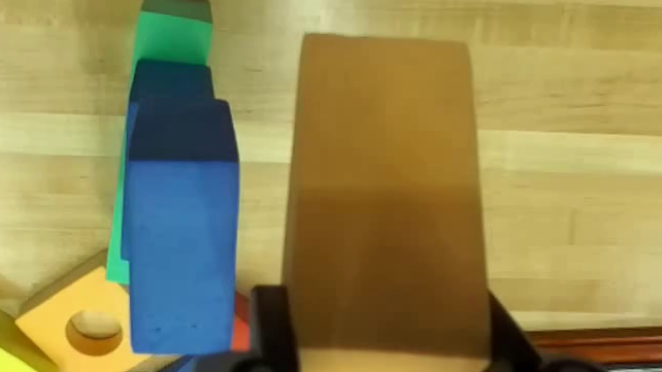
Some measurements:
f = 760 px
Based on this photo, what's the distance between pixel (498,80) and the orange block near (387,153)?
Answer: As the crow flies, pixel (498,80) to the orange block near (387,153) is 33.6 centimeters.
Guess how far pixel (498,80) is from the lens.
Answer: The photo places pixel (498,80) at a depth of 48.8 centimeters.
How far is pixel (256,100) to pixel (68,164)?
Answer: The vector from pixel (256,100) to pixel (68,164) has a length of 12.3 centimeters.
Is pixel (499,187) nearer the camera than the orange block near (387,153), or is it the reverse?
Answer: Between pixel (499,187) and the orange block near (387,153), the one more in the foreground is the orange block near (387,153).
